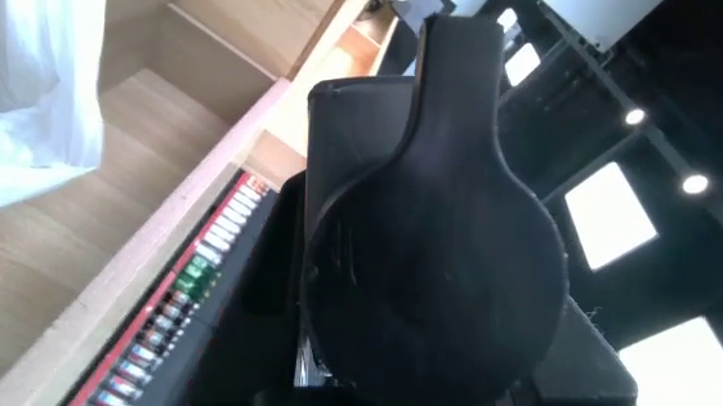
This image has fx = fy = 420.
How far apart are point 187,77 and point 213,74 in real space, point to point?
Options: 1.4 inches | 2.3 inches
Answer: 2.3 inches
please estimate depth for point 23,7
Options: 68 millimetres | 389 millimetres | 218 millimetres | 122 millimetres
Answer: 389 millimetres
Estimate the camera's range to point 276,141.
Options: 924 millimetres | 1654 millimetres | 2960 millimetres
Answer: 924 millimetres
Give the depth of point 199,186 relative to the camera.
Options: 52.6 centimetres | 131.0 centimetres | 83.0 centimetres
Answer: 52.6 centimetres
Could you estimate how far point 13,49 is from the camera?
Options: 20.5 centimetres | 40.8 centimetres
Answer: 40.8 centimetres
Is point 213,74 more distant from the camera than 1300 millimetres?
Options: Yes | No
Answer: No
